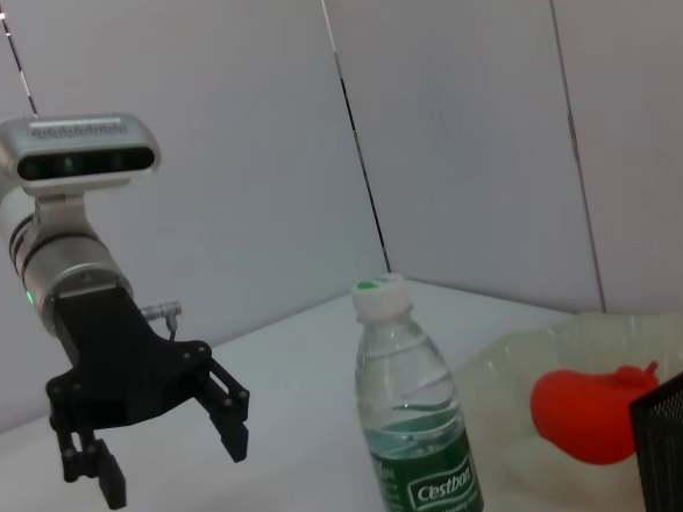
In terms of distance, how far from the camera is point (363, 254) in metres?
1.06

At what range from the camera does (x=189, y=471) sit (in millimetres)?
623

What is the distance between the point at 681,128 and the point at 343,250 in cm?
54.3

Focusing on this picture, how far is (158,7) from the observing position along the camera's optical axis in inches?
34.85

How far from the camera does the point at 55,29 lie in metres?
0.84

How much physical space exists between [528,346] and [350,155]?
519mm

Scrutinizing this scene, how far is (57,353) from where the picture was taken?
2.882ft

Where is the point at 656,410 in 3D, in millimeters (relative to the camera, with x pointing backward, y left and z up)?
(-342, -153, -75)

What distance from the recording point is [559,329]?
1.938ft

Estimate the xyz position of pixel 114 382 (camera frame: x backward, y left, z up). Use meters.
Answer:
(-0.400, 0.128, -0.071)

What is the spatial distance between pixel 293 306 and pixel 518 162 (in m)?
0.40

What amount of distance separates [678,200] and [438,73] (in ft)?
1.07

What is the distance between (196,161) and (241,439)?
1.805ft

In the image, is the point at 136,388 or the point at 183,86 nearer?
the point at 136,388

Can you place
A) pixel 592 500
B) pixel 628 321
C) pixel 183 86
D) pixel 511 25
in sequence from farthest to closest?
pixel 183 86 → pixel 511 25 → pixel 628 321 → pixel 592 500

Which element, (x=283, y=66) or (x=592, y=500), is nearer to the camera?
(x=592, y=500)

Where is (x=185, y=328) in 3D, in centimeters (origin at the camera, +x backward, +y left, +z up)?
(-95.0, 20.9, -9.8)

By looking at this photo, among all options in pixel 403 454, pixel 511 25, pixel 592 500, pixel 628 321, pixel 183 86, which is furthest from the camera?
pixel 183 86

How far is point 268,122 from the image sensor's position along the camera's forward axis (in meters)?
0.97

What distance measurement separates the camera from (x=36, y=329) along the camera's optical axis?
0.86 m

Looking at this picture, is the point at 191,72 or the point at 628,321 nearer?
the point at 628,321

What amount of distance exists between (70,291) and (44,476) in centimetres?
34.5

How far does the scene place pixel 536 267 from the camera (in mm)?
796
